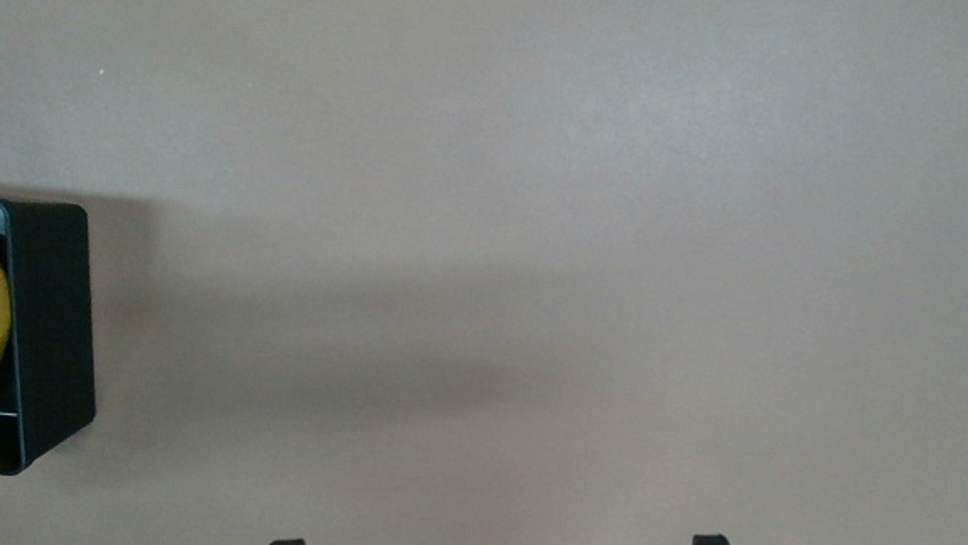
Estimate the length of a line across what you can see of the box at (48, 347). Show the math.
Actual span: about 22.3 cm
Edge pixels: (48, 203), (48, 451)
Apparent span = 451 - 203 = 248 px
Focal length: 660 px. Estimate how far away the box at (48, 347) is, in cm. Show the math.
Depth = focal length * actual span / apparent span = 660 * 22.3 / 248 = 59.3 cm
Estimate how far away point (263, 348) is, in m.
0.647
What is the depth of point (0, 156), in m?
0.619
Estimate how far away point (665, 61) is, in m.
0.576
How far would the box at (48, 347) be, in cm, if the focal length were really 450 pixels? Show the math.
Depth = focal length * actual span / apparent span = 450 * 22.3 / 248 = 40.5 cm
